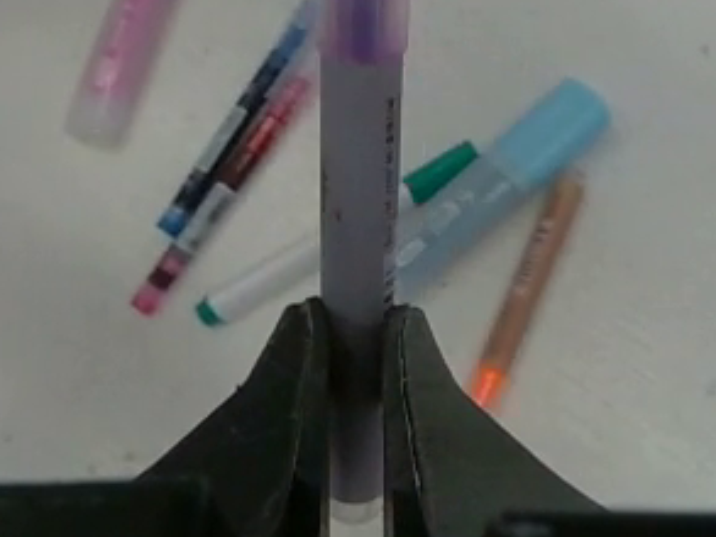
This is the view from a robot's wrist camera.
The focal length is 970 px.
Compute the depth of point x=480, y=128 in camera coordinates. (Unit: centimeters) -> 37 centimeters.
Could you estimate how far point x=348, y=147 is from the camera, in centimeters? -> I'd say 13 centimeters.
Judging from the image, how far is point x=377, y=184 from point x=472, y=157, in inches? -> The distance is about 9 inches.
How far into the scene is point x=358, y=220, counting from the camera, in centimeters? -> Its depth is about 13 centimeters.
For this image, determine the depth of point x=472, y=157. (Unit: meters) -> It's about 0.36 meters away.
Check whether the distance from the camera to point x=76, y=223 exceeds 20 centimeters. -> yes
